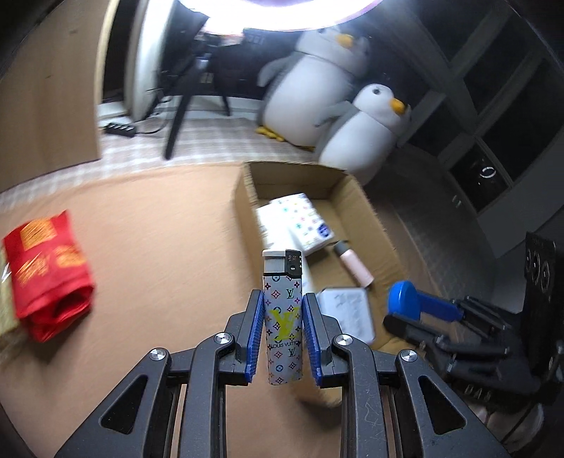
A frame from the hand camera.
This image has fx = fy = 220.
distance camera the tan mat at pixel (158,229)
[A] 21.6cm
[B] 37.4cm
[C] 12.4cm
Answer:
[A]
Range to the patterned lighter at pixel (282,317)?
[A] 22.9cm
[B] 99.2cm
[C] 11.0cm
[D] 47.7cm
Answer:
[C]
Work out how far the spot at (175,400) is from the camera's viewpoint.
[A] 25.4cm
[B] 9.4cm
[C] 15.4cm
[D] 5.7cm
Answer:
[D]
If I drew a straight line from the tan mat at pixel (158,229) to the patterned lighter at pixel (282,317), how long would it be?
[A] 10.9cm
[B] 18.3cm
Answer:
[B]
